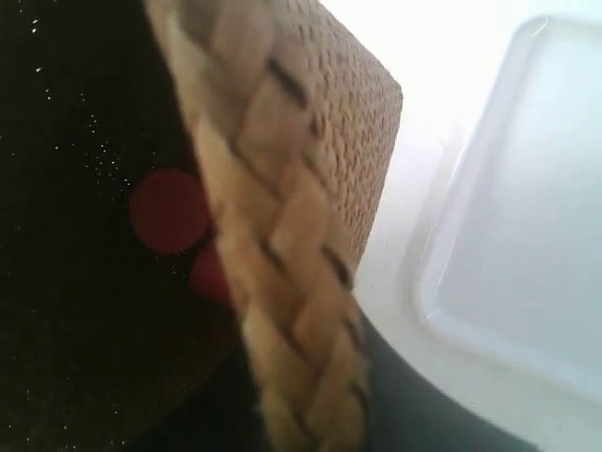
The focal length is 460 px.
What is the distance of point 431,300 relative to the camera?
0.331 metres

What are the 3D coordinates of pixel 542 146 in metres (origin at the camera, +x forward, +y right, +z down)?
(0.339, 0.175, -0.044)

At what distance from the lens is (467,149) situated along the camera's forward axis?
352 mm

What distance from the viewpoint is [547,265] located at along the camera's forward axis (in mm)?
318

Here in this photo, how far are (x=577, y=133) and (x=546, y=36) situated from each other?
0.081 meters

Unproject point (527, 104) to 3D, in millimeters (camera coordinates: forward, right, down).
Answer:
(349, 170, -76)

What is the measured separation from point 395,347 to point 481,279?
0.077m

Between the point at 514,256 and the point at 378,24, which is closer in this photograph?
the point at 514,256

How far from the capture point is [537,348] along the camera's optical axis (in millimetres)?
308

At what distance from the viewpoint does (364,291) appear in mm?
344

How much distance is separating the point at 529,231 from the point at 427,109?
0.387 ft

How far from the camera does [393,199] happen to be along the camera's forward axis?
1.165 feet

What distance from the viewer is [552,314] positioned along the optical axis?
311 mm

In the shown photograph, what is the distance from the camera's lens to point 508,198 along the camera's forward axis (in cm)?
33.6

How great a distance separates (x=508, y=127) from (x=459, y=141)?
1.41 inches

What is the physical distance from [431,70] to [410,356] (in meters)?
0.221

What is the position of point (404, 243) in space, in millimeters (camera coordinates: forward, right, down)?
(345, 78, 27)

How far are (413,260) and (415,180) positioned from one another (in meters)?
0.061

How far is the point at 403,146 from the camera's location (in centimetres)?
36.4

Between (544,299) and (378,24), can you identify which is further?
(378,24)
